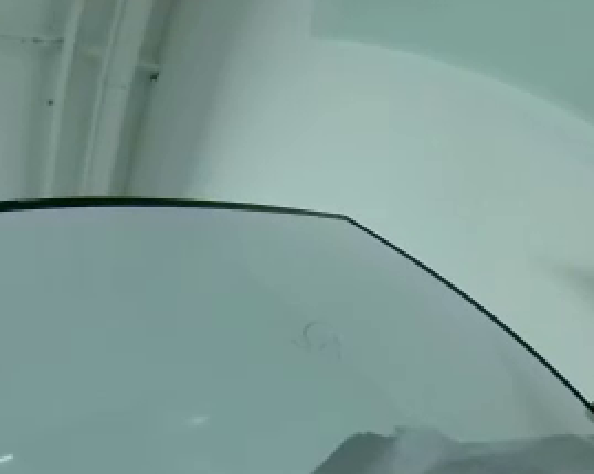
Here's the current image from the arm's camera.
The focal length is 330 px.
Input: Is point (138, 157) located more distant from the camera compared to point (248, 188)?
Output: Yes.
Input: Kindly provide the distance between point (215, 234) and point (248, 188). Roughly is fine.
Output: Around 1.3 m.
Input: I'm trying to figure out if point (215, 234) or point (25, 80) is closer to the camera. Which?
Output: Point (215, 234).
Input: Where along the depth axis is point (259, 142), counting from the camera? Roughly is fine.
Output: Around 1.6 m.
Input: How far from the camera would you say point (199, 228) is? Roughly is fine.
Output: Around 0.4 m.
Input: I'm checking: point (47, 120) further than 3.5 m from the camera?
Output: No.
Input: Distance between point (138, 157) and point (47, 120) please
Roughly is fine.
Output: Around 0.6 m.
